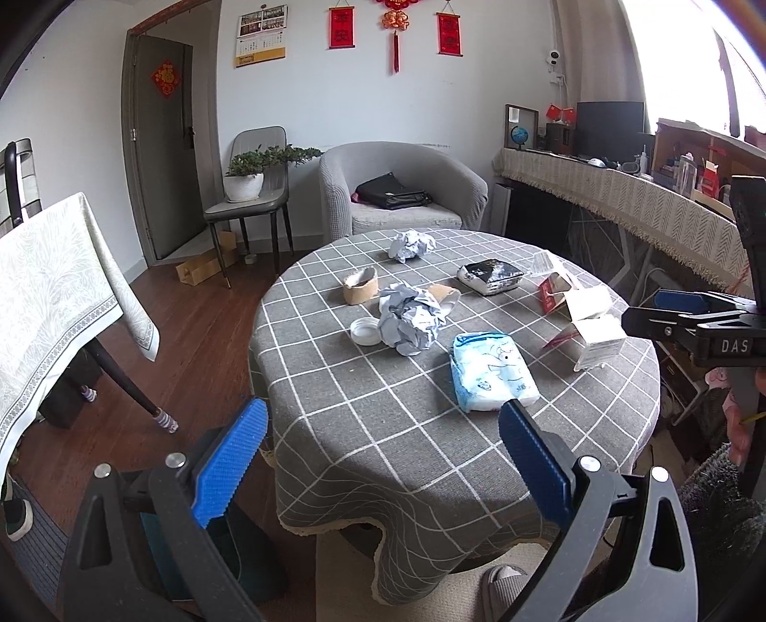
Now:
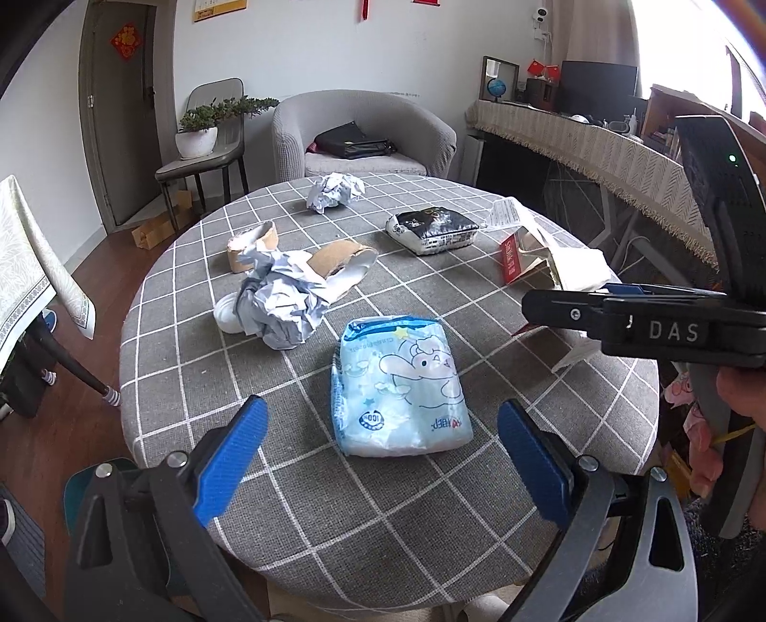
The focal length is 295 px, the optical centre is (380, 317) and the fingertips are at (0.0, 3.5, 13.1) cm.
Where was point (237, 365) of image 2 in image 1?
[377, 366]
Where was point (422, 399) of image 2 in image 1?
[508, 376]
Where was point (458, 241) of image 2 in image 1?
[510, 284]
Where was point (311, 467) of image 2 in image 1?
[446, 421]
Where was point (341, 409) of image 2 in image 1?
[463, 384]
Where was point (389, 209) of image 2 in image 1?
[454, 260]
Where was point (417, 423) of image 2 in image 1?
[508, 388]
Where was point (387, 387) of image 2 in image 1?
[486, 371]
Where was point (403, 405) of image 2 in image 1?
[498, 380]
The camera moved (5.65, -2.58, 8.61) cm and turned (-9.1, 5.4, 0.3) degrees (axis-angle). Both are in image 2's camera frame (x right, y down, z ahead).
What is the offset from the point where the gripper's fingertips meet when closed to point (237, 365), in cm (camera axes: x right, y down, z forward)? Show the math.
In image 1: (377, 366)
Lens distortion: too large to triangulate
Estimated depth ≈ 15.1 cm
Right of the camera ≈ -8.1 cm
Down from the camera ≈ 2.8 cm
Offset = (right, down, depth) - fingertips = (-8.1, 2.8, 15.1) - (0.0, 3.5, 13.1) = (-8.1, -0.7, 2.0) cm
If I closed now, would that point be between the fingertips? no
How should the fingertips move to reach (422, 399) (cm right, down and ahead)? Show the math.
In image 1: (508, 376)
Lens distortion: small
Corrected for the turn = (508, 376) rotated by (9.1, -5.4, -0.3) degrees = (474, 327)
Disparity in y = 327 - 399 = -72 px
Pixels from centre = 327 - 317 = 10 px
Depth = (focal length · move down - pixels from centre · move ahead) / disparity = (295 · (-2.58) - 10 · 8.61) / (-72) = (-761.1 - 86.1) / (-72) = -847.2 / (-72) = 11.8 cm
Right of the camera = (x - centre x) · depth / focal length = (422 - 380) · 11.8 / 295 = 1.7 cm
Down from the camera = (y - centre y) · depth / focal length = (399 - 317) · 11.8 / 295 = 3.3 cm
Offset = (right, down, depth) - fingertips = (1.7, 3.3, 11.8) - (0.0, 3.5, 13.1) = (1.7, -0.2, -1.3) cm
If I closed now, would that point be between the fingertips? yes
